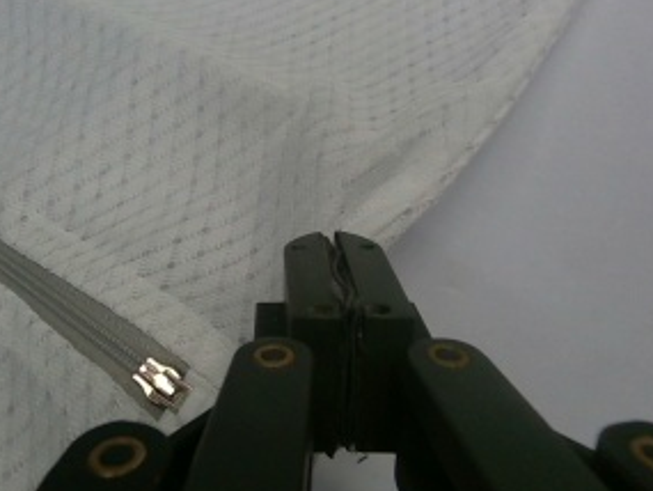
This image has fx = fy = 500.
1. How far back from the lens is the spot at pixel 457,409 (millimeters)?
62 mm
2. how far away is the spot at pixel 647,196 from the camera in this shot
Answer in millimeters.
153 mm
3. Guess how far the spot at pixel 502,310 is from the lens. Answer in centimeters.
13.5 cm
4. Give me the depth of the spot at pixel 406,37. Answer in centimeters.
18.0 cm
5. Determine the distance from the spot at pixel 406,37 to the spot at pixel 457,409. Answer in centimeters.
15.1 cm
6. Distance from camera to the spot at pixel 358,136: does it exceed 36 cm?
No
